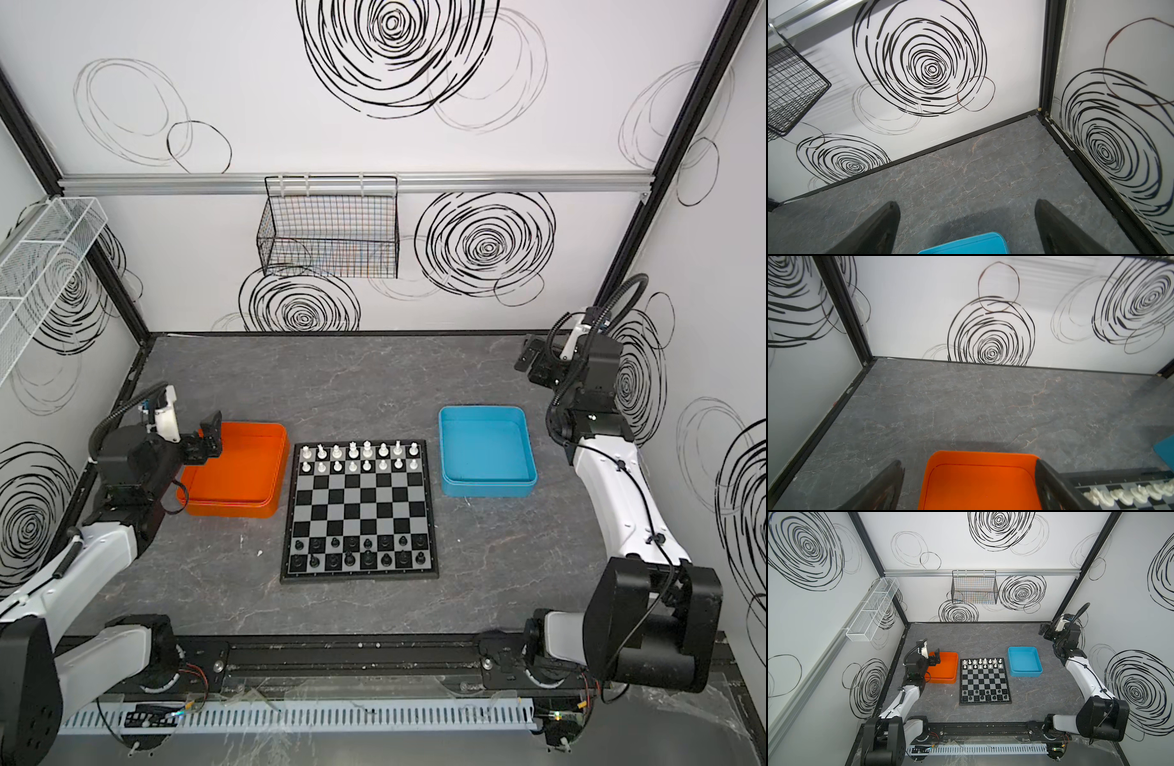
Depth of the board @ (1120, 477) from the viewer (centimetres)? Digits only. 26.0
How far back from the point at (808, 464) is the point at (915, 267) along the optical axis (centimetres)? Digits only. 13.5
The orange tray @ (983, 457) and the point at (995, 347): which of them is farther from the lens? point at (995, 347)
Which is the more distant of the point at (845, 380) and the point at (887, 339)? point at (887, 339)
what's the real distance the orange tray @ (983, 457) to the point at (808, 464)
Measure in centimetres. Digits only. 28.9
